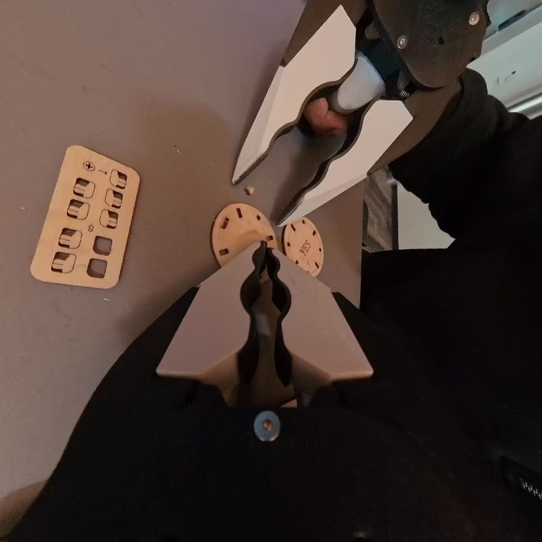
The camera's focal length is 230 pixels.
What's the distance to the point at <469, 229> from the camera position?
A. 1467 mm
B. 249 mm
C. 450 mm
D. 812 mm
B.
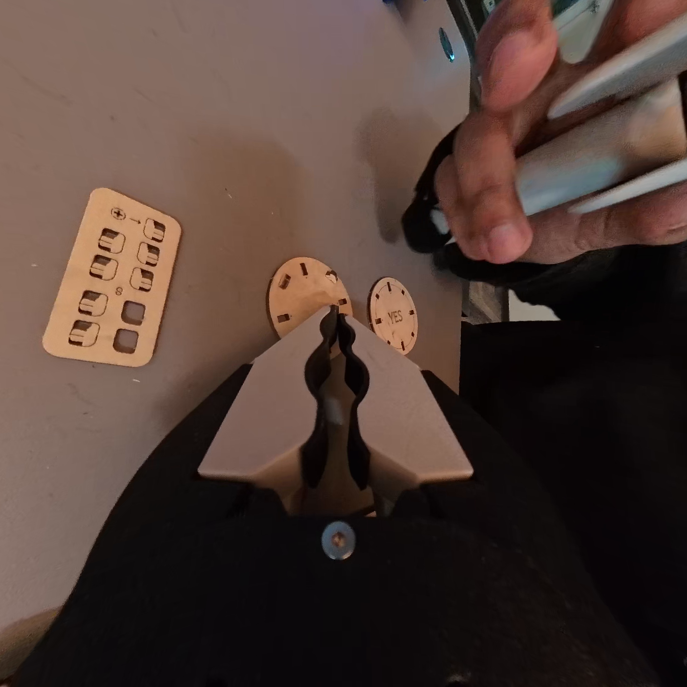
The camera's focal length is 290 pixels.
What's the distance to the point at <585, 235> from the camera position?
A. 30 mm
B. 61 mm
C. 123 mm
C.
